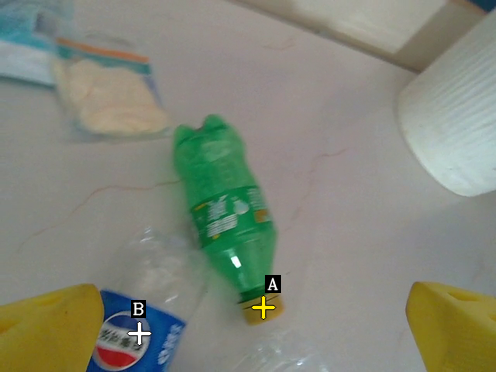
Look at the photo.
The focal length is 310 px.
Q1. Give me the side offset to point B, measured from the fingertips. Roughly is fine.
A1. 6 centimetres to the left.

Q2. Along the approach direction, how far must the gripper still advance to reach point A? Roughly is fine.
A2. About 8 centimetres.

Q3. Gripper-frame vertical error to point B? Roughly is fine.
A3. 6 centimetres down.

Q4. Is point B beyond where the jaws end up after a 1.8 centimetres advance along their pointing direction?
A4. Yes.

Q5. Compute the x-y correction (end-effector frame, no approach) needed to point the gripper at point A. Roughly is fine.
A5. 1 centimetre to the right, 10 centimetres down.

